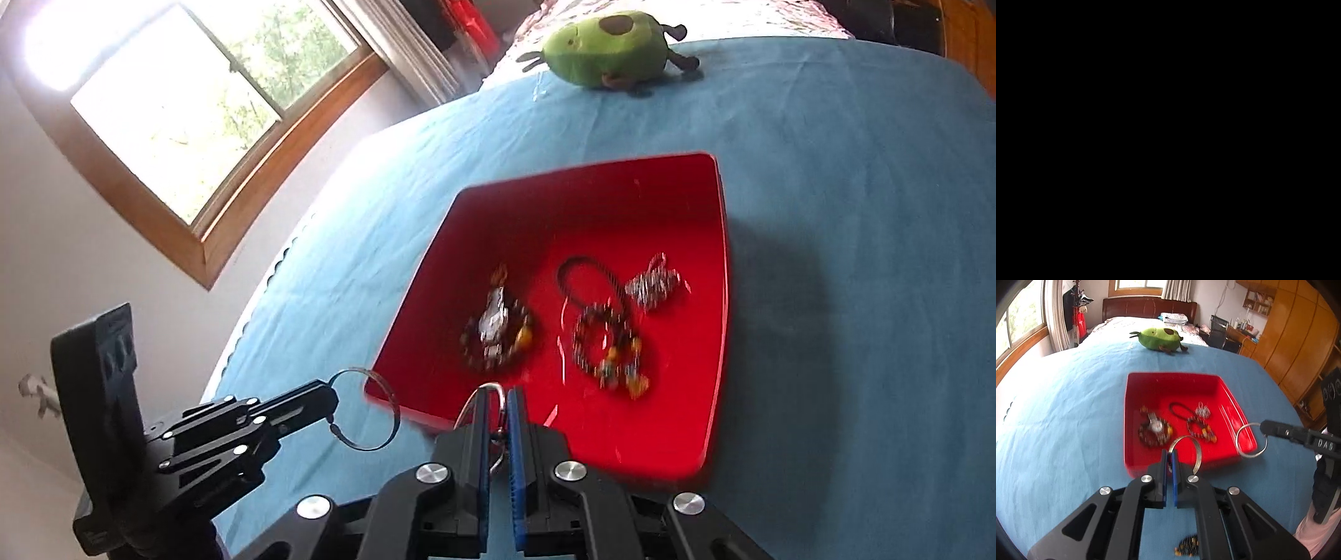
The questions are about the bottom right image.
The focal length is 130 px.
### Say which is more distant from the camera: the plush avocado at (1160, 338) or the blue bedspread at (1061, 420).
The plush avocado, it's more distant.

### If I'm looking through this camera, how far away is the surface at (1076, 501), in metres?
It's 0.169 m away.

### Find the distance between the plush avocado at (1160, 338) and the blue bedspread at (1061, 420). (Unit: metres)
They're about 0.464 m apart.

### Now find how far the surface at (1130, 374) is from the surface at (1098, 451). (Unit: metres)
0.190 m

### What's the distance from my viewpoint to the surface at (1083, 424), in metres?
That's 0.269 m.

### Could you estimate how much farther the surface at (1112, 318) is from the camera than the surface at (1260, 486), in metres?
Roughly 1.419 m farther from the camera.

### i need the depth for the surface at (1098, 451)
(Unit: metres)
It's 0.239 m away.

